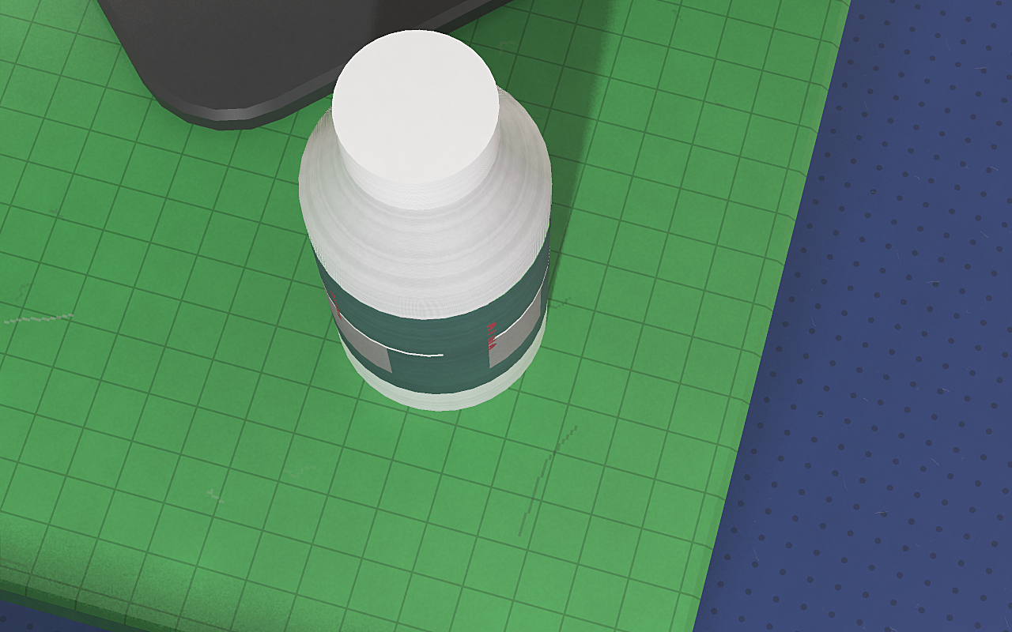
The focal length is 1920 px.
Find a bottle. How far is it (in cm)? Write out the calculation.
Location: (430, 222)
Edge pixels: (304, 220), (550, 220)
Apparent size = 550 − 304 = 246 px
Real size ≈ 4.8 cm
Distance = focal length × real size / apparent size = 1920 × 4.8 / 246 = 37.5 cm
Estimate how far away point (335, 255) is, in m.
0.370
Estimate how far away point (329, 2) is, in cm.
46.9
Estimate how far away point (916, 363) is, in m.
1.183
